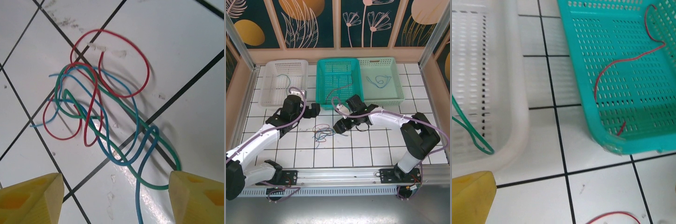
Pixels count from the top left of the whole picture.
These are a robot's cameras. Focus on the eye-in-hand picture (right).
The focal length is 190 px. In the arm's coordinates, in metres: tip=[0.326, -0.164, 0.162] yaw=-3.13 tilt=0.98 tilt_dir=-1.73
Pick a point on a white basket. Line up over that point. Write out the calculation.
White basket: at (514, 116)
Going straight down, the gripper lands at: (553, 198)
Offset right in the image ≈ -0.048 m
Offset up in the image ≈ 0.055 m
Image right, in the arm's axes = (cos(yaw), sin(yaw)) = (cos(-3.13), sin(-3.13)) = (-1.000, -0.012)
Image up, in the arm's axes = (-sin(yaw), cos(yaw)) = (0.012, -1.000)
Move = offset right × image right + offset up × image up = -0.048 × (-1.000, -0.012) + 0.055 × (0.012, -1.000) = (0.049, -0.054) m
Target = tip + move = (0.326, -0.164) + (0.049, -0.054) = (0.375, -0.218) m
Distance to move = √(0.049² + (-0.054)²) = 0.073 m
Lined up before moving (within 0.02 m)? 0.073 ≥ 0.02, so no
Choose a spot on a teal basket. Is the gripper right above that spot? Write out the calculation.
Teal basket: at (654, 142)
Going straight down, the gripper lands at: (553, 198)
Offset right in the image ≈ 0.077 m
Offset up in the image ≈ 0.042 m
Image right, in the arm's axes = (cos(yaw), sin(yaw)) = (cos(-3.13), sin(-3.13)) = (-1.000, -0.012)
Image up, in the arm's axes = (-sin(yaw), cos(yaw)) = (0.012, -1.000)
Move = offset right × image right + offset up × image up = 0.077 × (-1.000, -0.012) + 0.042 × (0.012, -1.000) = (-0.076, -0.043) m
Target = tip + move = (0.326, -0.164) + (-0.076, -0.043) = (0.250, -0.207) m
Distance to move = √((-0.076)² + (-0.043)²) = 0.087 m
Lined up (within 0.02 m)? 0.087 ≥ 0.02, so no
